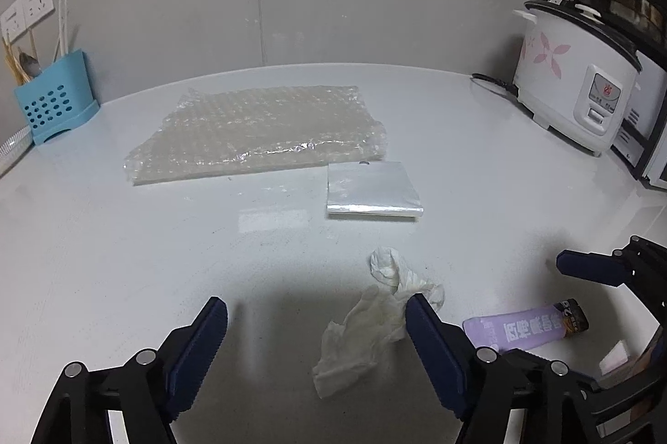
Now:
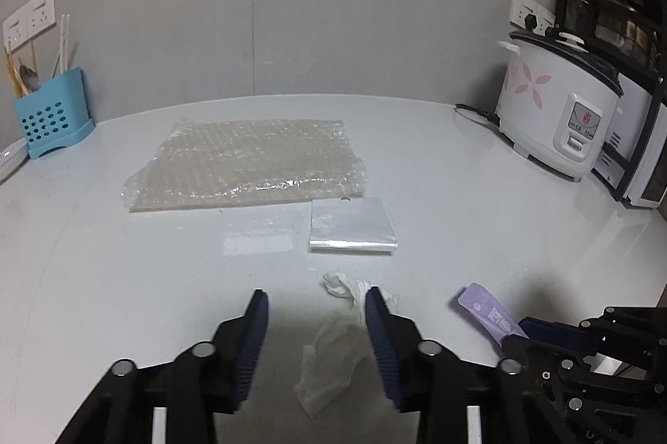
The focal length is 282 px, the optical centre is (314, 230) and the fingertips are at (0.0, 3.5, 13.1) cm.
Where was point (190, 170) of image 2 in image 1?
[197, 139]
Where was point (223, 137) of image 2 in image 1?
[232, 106]
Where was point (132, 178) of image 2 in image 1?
[136, 150]
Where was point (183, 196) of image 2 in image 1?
[189, 164]
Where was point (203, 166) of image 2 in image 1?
[211, 134]
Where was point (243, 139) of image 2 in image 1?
[253, 107]
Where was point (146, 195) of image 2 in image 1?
[149, 166]
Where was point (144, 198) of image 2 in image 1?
[148, 169]
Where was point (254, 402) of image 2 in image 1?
[268, 385]
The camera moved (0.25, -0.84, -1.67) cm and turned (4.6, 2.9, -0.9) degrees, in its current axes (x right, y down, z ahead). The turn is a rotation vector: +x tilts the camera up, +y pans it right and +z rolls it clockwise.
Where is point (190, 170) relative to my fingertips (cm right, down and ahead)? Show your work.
Same point in image 1: (197, 139)
Lens distortion: too large to triangulate
Depth by eye ~ 24.7 cm
Right of the camera ~ -11.9 cm
Down from the camera ~ -5.8 cm
Offset = (right, down, depth) - fingertips = (-11.9, -5.8, 24.7) - (0.0, 3.5, 13.1) = (-11.9, -9.3, 11.6) cm
Between the fingers? no
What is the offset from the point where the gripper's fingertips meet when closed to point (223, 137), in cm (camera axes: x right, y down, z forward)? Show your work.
Same point in image 1: (232, 106)
Lens distortion: too large to triangulate
Depth by eye ~ 30.4 cm
Right of the camera ~ -10.7 cm
Down from the camera ~ -11.0 cm
Offset = (right, down, depth) - fingertips = (-10.7, -11.0, 30.4) - (0.0, 3.5, 13.1) = (-10.7, -14.5, 17.3) cm
Between the fingers? no
